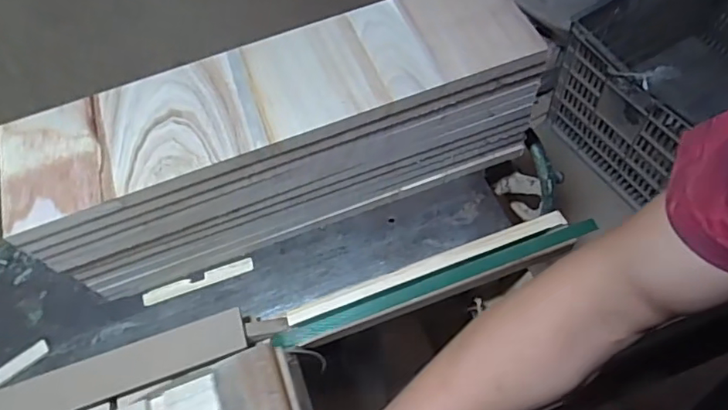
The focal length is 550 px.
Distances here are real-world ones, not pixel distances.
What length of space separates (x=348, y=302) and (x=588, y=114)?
1297 millimetres

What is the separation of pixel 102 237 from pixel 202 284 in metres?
0.160

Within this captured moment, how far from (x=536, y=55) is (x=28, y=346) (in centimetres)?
67.6

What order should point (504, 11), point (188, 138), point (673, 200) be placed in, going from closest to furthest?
1. point (673, 200)
2. point (188, 138)
3. point (504, 11)

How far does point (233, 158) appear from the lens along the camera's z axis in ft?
1.739

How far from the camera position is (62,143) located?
55.6cm

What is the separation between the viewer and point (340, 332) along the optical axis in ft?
2.029

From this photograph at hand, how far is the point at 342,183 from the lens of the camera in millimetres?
651

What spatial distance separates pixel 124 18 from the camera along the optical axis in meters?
1.852

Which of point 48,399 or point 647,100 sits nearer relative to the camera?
point 48,399

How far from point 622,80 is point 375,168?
1.031m

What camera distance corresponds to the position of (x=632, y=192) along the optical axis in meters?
1.659

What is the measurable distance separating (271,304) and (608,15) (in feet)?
4.621

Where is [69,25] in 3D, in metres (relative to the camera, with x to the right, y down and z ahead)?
(-0.917, -0.560, 1.718)

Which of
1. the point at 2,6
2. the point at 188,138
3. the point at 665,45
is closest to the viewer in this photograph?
the point at 188,138

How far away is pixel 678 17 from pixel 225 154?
195.5 centimetres

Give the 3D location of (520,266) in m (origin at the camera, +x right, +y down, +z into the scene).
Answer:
(0.186, 0.073, 0.656)

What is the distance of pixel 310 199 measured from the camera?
2.140 ft

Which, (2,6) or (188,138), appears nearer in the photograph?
(188,138)

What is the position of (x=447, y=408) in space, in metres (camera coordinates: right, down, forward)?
(0.065, 0.159, 0.430)

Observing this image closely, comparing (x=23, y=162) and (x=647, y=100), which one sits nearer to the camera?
(x=23, y=162)

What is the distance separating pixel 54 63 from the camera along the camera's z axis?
176.9 centimetres

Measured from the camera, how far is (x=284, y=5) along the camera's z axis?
81.92 inches
